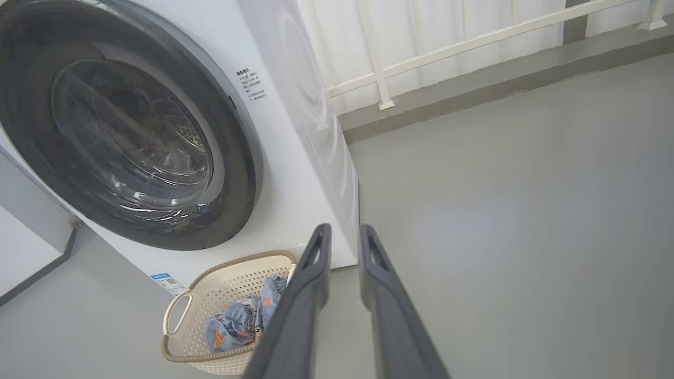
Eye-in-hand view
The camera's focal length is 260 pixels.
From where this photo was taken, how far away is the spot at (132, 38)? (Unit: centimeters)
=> 32.3cm
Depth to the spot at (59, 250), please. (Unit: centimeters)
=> 133.7cm
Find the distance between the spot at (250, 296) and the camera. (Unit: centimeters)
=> 63.1cm
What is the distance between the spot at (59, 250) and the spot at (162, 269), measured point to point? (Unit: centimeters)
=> 125.9cm
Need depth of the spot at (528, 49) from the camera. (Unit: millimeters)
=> 1106mm
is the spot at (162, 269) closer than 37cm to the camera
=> No
